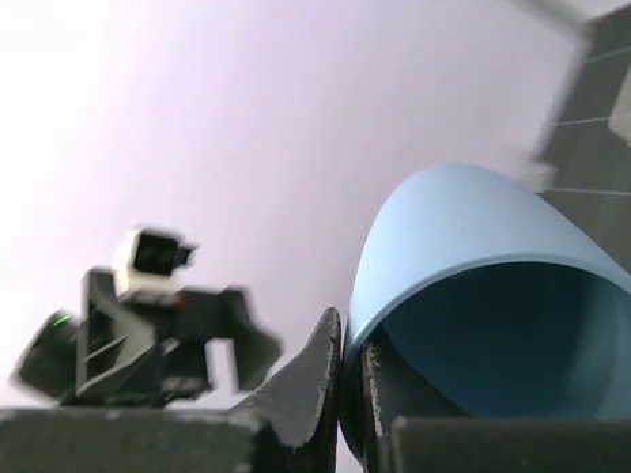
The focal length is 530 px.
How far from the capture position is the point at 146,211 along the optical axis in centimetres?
83.5

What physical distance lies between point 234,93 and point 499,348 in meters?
0.73

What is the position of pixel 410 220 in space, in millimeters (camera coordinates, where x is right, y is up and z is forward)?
(26, 4, 144)

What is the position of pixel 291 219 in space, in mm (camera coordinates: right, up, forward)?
(-36, 26, 859)

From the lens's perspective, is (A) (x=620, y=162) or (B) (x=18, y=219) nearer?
(A) (x=620, y=162)

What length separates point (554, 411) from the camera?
0.14 meters

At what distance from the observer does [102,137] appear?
81.6cm

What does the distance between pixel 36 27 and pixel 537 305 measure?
0.83 m

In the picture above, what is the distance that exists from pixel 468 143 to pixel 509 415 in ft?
2.54

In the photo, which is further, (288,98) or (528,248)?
(288,98)

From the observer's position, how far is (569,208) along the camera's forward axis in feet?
2.38

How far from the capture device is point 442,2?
2.753 feet

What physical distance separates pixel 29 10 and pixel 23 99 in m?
0.12

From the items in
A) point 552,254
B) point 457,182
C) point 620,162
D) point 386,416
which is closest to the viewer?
point 386,416

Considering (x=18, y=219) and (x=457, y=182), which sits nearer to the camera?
(x=457, y=182)

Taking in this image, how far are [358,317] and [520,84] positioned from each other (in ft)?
2.83

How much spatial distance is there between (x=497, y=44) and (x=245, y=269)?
1.798 feet

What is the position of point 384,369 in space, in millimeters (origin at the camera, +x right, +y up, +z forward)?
(13, -25, 100)

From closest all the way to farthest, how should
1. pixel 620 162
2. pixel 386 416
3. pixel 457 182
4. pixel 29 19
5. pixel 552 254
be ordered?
pixel 386 416, pixel 552 254, pixel 457 182, pixel 620 162, pixel 29 19

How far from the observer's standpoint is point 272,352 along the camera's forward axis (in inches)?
16.68

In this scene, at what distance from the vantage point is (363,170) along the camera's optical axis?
2.821 ft

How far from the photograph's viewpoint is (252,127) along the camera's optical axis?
2.737ft

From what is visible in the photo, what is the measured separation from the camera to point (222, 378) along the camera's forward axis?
2.674 ft
